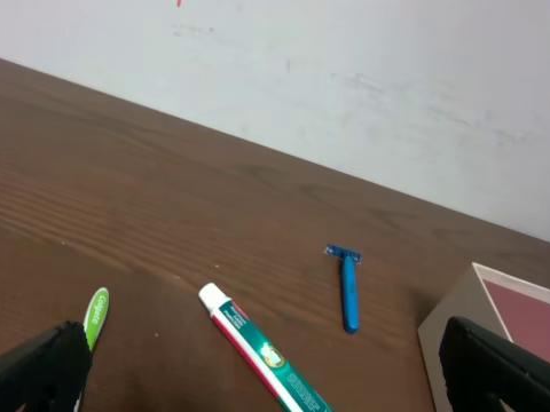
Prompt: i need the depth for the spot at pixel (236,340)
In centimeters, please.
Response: Roughly 27.2 centimeters from the viewpoint.

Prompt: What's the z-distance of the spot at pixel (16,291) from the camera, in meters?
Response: It's roughly 0.259 meters from the lens.

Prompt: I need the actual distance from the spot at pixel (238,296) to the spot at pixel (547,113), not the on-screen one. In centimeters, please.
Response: 52.6 centimeters or so.

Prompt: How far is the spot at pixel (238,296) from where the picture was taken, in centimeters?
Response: The depth is 32.6 centimeters.

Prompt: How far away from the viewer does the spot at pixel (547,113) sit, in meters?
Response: It's about 0.553 meters away.

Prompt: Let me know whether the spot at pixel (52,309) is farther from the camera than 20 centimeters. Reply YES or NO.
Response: YES.

